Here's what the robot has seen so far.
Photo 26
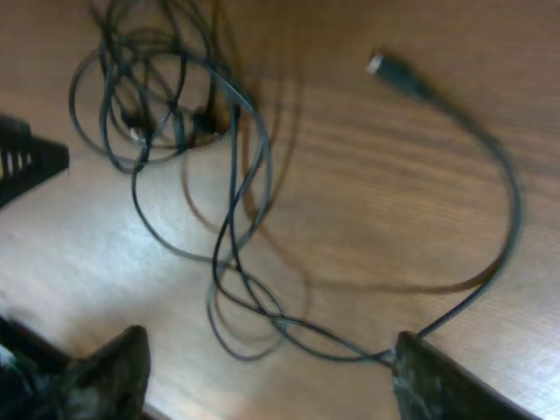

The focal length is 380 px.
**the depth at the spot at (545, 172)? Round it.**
Estimated at 19 centimeters.

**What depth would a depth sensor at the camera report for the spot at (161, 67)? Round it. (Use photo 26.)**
Approximately 30 centimeters.

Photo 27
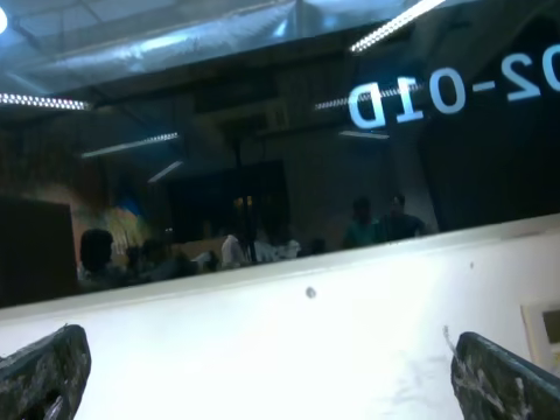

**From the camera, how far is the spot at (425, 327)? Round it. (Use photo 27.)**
It's roughly 65 centimeters from the lens.

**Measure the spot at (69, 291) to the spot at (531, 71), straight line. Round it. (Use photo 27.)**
The distance is about 98 centimeters.

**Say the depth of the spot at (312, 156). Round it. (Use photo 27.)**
73 centimeters from the camera.

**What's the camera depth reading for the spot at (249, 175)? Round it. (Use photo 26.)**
Depth: 28 centimeters.

